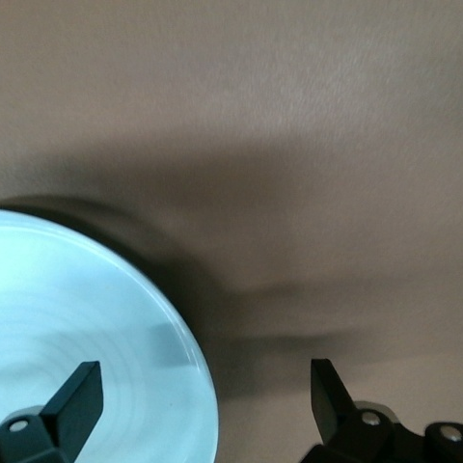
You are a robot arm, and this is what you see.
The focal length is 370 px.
Prompt: For alignment with the plate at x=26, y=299, what lateral step should the arm take? No need to be exact.
Response: I'd say 80 mm left.

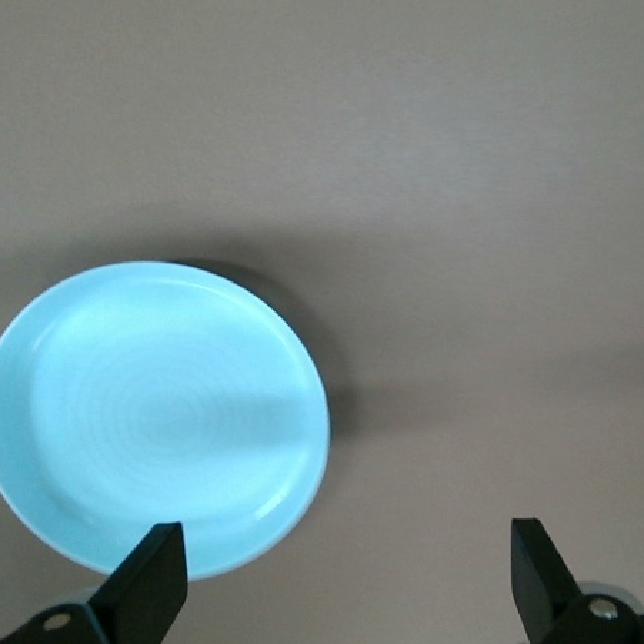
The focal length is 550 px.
Prompt: For alignment with the plate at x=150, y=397, what lateral step should the arm take? No need to be exact.
Response: I'd say 122 mm left.

